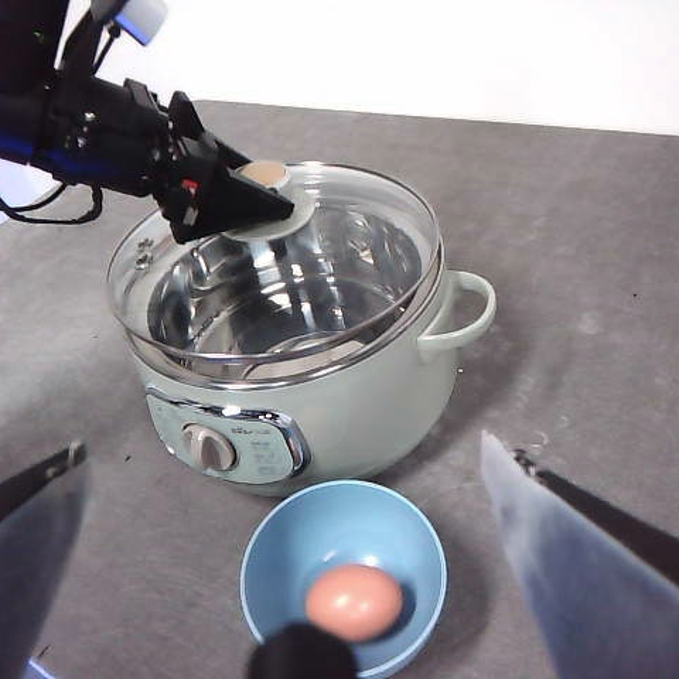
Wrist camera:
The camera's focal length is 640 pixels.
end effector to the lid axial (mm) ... 400
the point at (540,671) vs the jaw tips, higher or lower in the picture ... lower
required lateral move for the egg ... right
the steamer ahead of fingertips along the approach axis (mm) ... 251
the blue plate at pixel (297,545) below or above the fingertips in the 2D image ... below
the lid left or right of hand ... right
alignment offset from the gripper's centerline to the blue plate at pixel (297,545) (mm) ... 3 right and 205 down
